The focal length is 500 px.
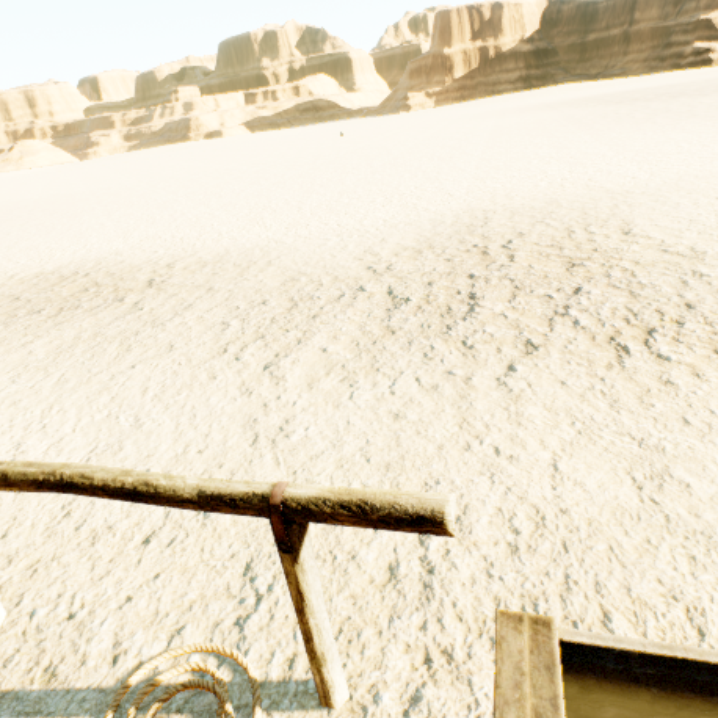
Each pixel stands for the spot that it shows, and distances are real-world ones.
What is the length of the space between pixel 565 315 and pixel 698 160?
8829mm

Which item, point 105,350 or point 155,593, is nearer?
point 155,593

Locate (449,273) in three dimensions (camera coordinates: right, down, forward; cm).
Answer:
(115, -111, 631)

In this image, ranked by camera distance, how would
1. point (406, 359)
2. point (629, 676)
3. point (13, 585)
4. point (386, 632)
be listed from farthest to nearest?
point (406, 359) > point (13, 585) > point (386, 632) > point (629, 676)

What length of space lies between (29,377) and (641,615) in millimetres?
5666

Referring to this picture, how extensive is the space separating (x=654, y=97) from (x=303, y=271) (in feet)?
113

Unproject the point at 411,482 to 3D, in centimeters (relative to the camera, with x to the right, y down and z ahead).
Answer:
(31, 72, 309)

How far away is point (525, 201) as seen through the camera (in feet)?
30.7

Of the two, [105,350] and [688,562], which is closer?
[688,562]

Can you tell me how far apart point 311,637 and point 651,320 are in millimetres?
3984

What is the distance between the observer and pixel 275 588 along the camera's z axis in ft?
8.46

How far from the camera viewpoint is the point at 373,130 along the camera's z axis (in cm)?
4394

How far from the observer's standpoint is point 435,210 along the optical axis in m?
9.76

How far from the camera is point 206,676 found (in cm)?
225

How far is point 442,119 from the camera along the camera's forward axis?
44398 millimetres

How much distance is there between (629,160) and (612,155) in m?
1.12

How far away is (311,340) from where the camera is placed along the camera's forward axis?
5.09m

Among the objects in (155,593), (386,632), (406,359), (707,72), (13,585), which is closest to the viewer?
(386,632)

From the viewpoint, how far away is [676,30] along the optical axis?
223 feet

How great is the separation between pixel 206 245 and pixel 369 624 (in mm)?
8912

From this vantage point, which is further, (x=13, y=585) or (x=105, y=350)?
(x=105, y=350)

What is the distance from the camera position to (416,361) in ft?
14.4

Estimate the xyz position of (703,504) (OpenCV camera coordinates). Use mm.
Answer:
(1753, 723, 2630)
